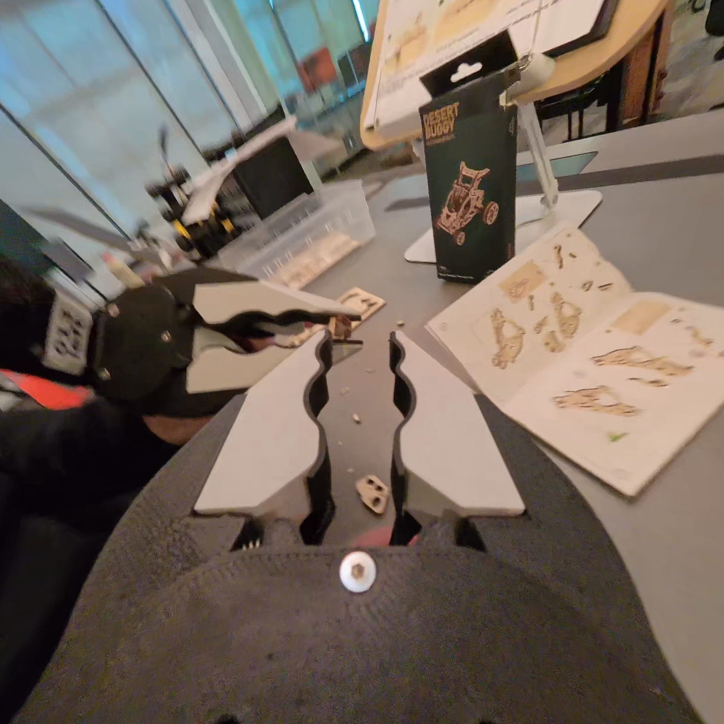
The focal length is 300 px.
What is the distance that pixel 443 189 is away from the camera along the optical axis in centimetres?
32.8

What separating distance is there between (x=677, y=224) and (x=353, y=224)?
455 mm

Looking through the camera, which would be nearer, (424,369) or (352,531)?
(424,369)

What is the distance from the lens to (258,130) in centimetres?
144.1

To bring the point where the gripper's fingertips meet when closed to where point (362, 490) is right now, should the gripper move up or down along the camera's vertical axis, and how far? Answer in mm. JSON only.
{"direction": "down", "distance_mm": 117}

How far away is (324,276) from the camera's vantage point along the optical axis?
0.59 m

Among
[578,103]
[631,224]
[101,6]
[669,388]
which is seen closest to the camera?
[669,388]

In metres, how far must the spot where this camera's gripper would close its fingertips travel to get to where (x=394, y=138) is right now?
0.36

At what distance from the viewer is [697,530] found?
15.0 cm

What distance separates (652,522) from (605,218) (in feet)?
1.11

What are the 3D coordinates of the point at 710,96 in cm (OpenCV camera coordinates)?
(195.9, -148.9, 170.5)

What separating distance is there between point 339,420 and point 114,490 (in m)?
0.21

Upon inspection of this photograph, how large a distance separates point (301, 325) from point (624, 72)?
2080 millimetres

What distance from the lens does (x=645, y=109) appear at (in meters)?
1.75

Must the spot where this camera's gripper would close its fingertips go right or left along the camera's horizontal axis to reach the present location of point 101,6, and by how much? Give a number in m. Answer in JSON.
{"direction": "left", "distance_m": 2.908}

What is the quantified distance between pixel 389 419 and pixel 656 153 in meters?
0.50

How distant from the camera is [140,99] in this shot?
3.79 metres

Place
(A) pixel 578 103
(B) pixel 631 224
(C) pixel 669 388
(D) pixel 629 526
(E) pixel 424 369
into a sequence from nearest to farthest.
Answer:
(E) pixel 424 369, (D) pixel 629 526, (C) pixel 669 388, (B) pixel 631 224, (A) pixel 578 103

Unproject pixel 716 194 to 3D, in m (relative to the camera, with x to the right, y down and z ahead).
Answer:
(0.350, -0.166, 0.300)

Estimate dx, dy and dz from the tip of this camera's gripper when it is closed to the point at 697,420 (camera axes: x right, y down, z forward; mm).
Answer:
(196, 49, 26)

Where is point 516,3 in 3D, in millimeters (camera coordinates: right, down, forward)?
(136, -316, 268)

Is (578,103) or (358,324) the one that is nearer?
(358,324)

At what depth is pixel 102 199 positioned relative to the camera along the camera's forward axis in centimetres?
384.8

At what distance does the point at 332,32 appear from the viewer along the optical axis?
457.6 cm

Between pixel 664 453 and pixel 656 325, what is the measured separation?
0.356 feet

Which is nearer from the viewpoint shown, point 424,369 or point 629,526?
point 424,369

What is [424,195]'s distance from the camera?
66.8cm
